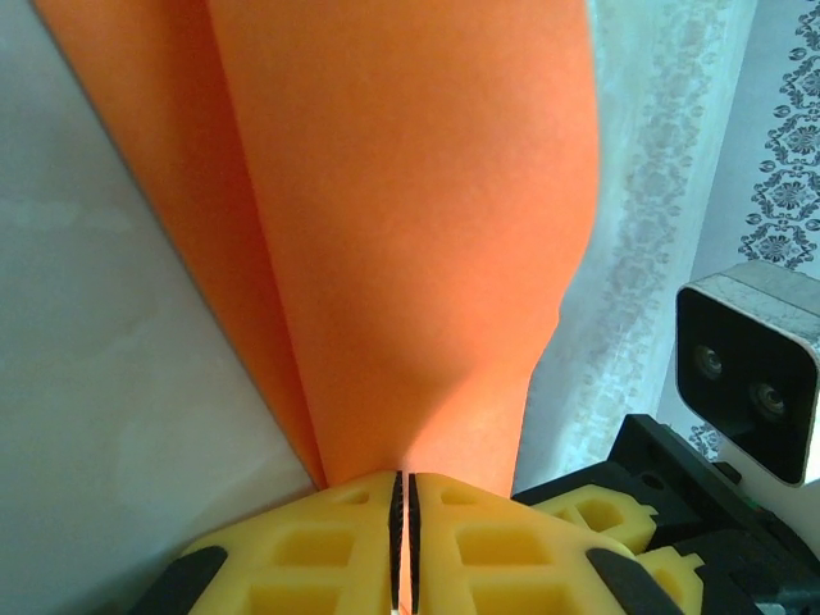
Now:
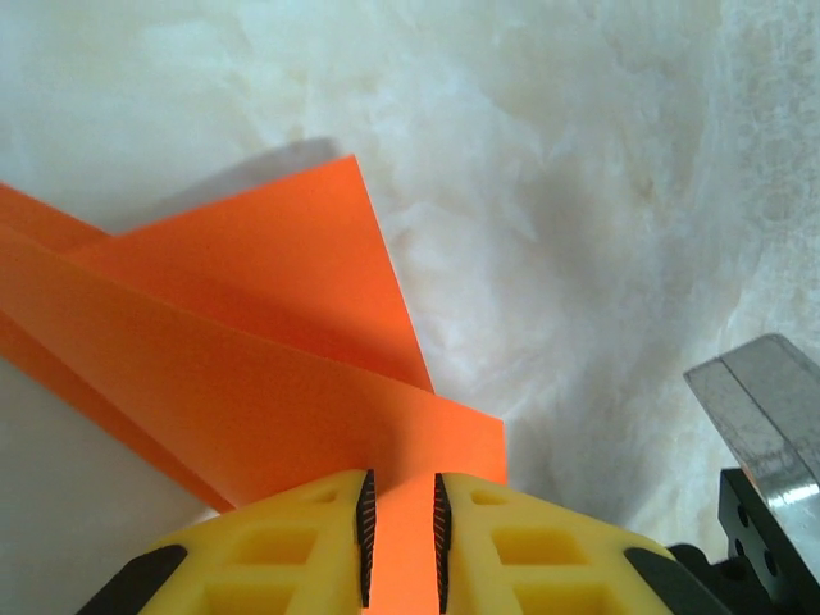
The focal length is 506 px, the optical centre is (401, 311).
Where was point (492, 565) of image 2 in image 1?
on the gripper
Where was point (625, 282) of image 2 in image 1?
[600, 249]
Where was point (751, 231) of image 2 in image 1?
[655, 266]
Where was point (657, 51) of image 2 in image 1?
[666, 63]
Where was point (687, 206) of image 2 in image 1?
[640, 213]
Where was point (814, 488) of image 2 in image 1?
out of view
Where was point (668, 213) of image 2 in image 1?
[632, 208]
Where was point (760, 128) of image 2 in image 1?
[680, 184]
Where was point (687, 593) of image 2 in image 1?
on the gripper
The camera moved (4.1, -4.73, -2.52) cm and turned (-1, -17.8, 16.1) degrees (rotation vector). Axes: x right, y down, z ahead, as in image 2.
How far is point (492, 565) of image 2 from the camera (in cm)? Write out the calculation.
Same point in image 1: it moves with the camera, so can't triangulate
Depth by eye ≈ 6.0 cm
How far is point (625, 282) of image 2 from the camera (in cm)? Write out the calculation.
Same point in image 1: (600, 249)
Lens distortion: small
With the camera's turn undone = (600, 249) rotated by (1, 17.8, -16.1) degrees = (779, 139)
Shift in x = 779 - 625 = 154 px
Pixels from centre = 779 - 401 = 378 px
Depth = (focal length * move right - pixels from centre * move ahead) / shift = (506 * 4.1 - 378 * (-2.52)) / 154 = (2074.6 - (-952.56)) / 154 = 3027.16 / 154 = 19.7 cm
